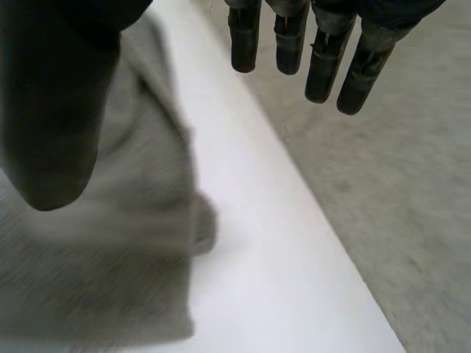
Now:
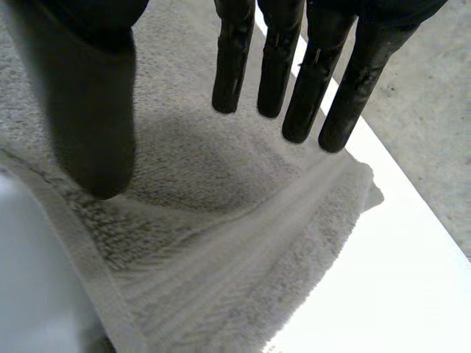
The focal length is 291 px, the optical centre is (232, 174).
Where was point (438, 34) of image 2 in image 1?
[382, 146]
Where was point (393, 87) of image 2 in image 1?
[346, 185]
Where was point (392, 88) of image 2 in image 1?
[346, 185]
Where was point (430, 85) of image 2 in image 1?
[376, 188]
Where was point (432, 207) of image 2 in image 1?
[379, 302]
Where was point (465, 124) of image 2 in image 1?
[406, 227]
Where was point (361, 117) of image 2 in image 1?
[318, 207]
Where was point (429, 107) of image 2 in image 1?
[376, 206]
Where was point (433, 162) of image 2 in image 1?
[380, 258]
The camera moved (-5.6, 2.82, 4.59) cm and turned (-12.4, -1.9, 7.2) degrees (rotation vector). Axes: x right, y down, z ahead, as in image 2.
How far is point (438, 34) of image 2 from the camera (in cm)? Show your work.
In image 1: (382, 146)
Lens distortion: small
Without the rotation = (382, 146) rotated by (12.4, 1.9, -7.2) degrees = (394, 58)
Shift in x = 394 - 438 = -44 px
Pixels from centre = 394 - 232 = 162 px
Depth = (focal length · move right - pixels from centre · move ahead) / shift = (291 · (-5.6) - 162 · 4.59) / (-44) = (-1629.6 - 743.58) / (-44) = -2373.18 / (-44) = 53.9 cm
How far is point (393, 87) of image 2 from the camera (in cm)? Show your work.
In image 1: (346, 185)
Lens distortion: small
Without the rotation = (346, 185) rotated by (12.4, 1.9, -7.2) degrees = (356, 106)
Shift in x = 356 - 393 = -37 px
Pixels from centre = 356 - 232 = 124 px
Depth = (focal length · move right - pixels from centre · move ahead) / shift = (291 · (-5.6) - 124 · 4.59) / (-37) = (-1629.6 - 569.16) / (-37) = -2198.76 / (-37) = 59.4 cm
